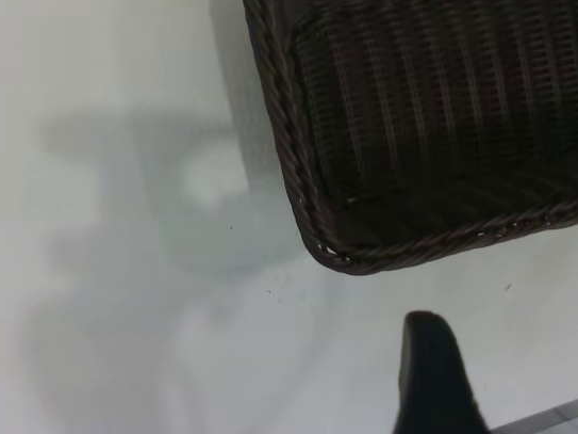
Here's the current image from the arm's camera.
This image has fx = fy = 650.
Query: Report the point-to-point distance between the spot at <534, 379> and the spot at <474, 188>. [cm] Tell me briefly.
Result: About 17.4 cm, straight-line.
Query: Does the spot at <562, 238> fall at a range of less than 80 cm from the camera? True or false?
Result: true
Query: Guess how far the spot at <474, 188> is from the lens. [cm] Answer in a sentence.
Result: It's about 43.6 cm away.
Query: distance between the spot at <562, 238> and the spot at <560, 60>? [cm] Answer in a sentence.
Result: My estimate is 13.4 cm.
